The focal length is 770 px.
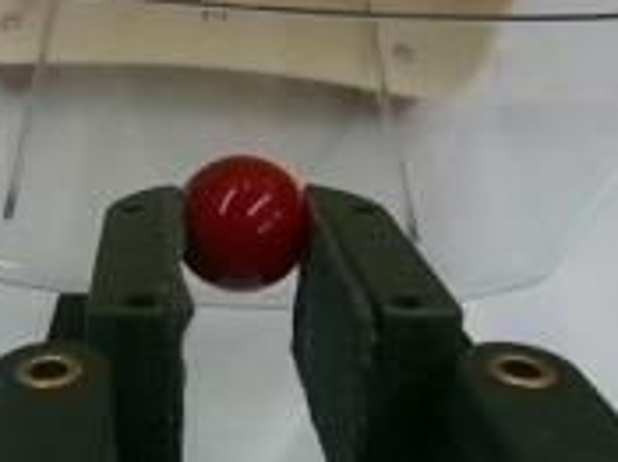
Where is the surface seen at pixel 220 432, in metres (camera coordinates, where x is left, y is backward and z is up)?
(0.017, -0.143, -0.038)

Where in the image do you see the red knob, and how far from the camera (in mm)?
[241, 223], 108 mm

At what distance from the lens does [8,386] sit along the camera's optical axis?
0.225 feet

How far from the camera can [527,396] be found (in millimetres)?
76

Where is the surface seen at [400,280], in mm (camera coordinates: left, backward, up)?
(-10, -90, -6)

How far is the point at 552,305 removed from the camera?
18.0 cm

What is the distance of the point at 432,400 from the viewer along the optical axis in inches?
3.36

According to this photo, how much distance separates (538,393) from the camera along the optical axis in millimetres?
77

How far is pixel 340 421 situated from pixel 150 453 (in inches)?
0.96

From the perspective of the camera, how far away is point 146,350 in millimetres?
77

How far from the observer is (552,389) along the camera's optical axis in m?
0.077

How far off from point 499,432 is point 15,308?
11.2cm

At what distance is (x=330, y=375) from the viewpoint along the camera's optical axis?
98 mm

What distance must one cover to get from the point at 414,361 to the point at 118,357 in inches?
1.24
